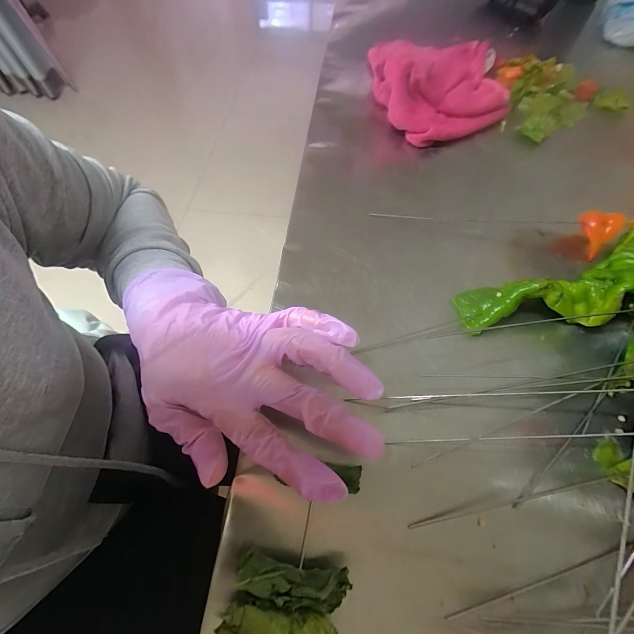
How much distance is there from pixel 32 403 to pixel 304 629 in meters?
0.195

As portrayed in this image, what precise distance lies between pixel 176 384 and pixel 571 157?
0.426m

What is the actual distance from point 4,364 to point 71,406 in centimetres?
5.0

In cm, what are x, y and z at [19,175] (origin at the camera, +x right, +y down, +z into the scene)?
(-19.6, -9.3, 19.3)

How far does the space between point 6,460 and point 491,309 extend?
32.0cm

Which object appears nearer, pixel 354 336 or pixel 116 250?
pixel 354 336

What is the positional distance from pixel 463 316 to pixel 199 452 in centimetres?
20.3

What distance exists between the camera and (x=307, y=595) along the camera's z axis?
0.450ft

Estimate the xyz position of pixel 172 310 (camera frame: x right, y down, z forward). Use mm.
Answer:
(-93, -4, 188)

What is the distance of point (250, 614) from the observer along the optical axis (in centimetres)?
13.4

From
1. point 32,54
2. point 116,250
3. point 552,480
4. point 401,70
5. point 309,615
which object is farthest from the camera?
point 32,54

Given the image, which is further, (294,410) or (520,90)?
(520,90)

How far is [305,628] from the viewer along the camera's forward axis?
13.2 centimetres

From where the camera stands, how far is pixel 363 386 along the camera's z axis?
6.07 inches

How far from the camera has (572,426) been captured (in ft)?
0.626

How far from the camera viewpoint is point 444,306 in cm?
23.6

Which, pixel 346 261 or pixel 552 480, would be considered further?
pixel 346 261

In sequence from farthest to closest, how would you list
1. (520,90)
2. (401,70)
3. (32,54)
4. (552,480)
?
(32,54) → (520,90) → (401,70) → (552,480)

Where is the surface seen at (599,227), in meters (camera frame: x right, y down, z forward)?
(0.241, -0.077, 0.251)

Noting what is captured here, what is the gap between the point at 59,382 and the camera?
0.634 feet

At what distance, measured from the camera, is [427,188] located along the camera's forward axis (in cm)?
28.9

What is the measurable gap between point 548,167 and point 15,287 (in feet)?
1.505

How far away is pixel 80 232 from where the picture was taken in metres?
0.254
